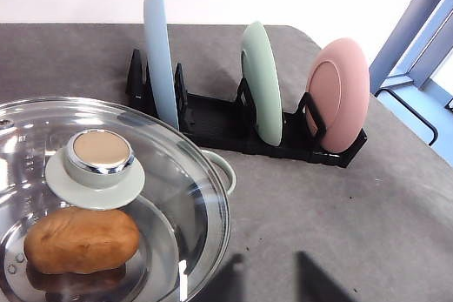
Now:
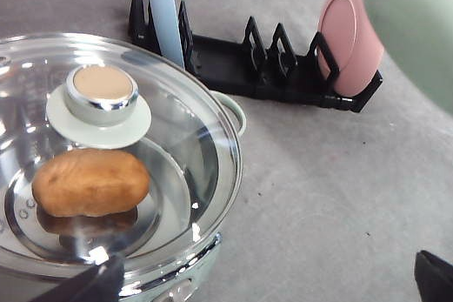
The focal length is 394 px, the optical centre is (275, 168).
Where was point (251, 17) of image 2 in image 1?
[243, 78]
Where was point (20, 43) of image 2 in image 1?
[24, 106]
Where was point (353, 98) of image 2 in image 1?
[339, 154]
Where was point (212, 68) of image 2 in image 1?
[205, 124]
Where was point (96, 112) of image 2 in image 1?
[93, 176]
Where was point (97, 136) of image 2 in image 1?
[92, 198]
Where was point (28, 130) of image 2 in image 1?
[23, 186]
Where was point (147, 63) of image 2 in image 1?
[143, 125]
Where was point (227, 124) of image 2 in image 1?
[217, 183]
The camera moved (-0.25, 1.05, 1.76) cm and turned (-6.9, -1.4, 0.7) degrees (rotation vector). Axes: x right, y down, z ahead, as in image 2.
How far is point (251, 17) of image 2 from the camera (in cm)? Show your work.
Same point in image 1: (243, 78)
Lens distortion: small
Without the rotation = (243, 78) rotated by (6.9, 1.4, -0.7) degrees = (250, 27)
Shift in y = 27 − 17 = 10 px
Pixels from centre = 27 − 168 = -141 px
Depth = (focal length × move down − pixels from centre × move ahead) / shift = (394 × 1.05 − (-141) × 1.76) / 10 = (413.7 − (-248.16)) / 10 = 661.86 / 10 = 66.2 cm
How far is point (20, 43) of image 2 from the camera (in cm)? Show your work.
Same point in image 1: (24, 106)
Lens distortion: small
Without the rotation = (24, 106) rotated by (6.9, 1.4, -0.7) degrees = (30, 61)
Shift in y = 61 − 43 = 18 px
Pixels from centre = 61 − 168 = -107 px
Depth = (focal length × move down − pixels from centre × move ahead) / shift = (394 × 1.05 − (-107) × 1.76) / 18 = (413.7 − (-188.32)) / 18 = 602.02 / 18 = 33.4 cm
